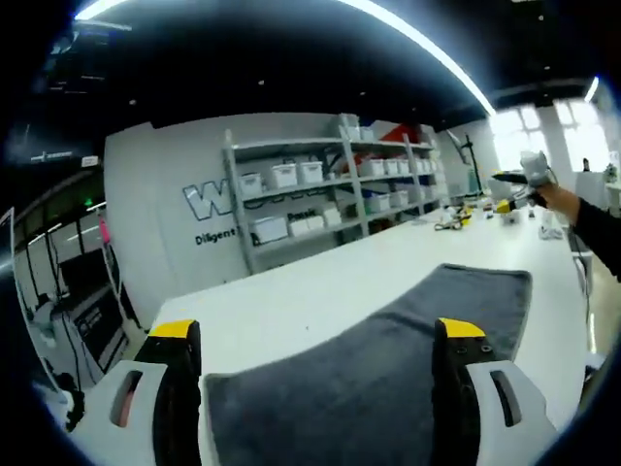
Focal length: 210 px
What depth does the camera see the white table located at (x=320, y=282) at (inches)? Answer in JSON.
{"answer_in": 28.7}
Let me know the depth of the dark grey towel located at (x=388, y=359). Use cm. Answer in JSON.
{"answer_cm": 27.5}
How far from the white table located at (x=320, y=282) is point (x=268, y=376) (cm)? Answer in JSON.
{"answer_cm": 45.5}
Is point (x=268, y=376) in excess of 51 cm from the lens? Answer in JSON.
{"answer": false}
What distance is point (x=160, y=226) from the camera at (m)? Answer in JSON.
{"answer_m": 2.002}
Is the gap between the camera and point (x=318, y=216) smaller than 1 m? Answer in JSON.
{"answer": false}
